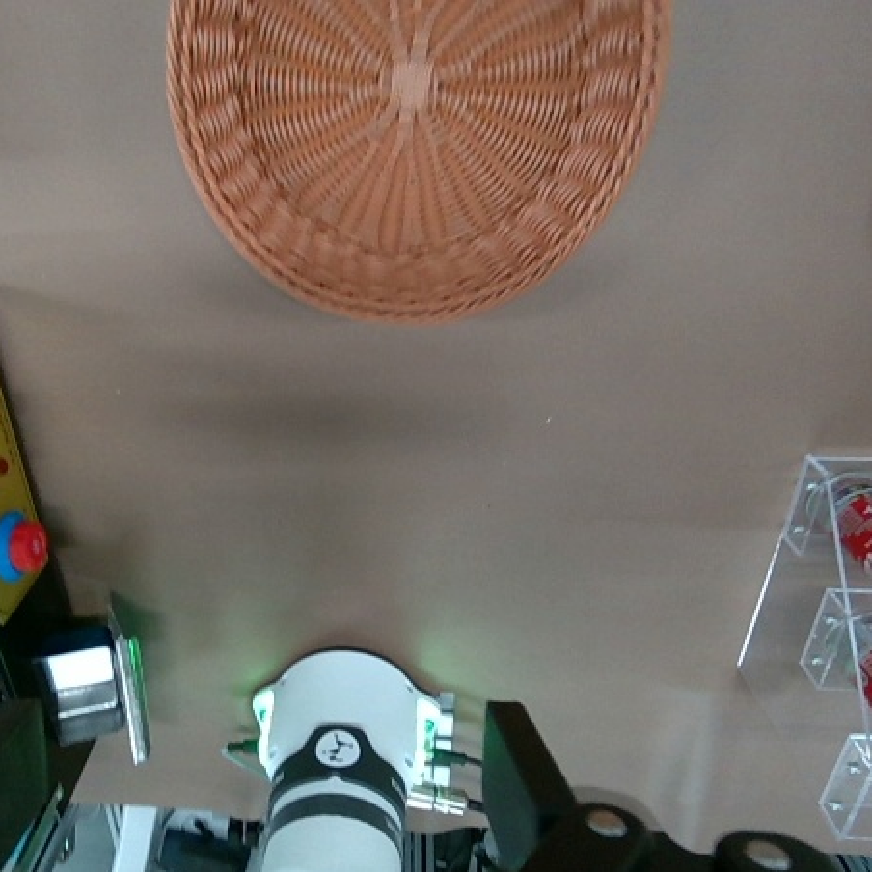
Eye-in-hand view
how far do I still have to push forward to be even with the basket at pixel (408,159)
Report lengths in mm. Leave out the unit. 378
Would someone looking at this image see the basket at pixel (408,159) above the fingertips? yes
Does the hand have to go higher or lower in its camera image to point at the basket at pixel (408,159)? up
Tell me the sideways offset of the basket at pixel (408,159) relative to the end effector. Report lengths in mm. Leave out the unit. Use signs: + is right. 70
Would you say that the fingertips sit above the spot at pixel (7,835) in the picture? yes
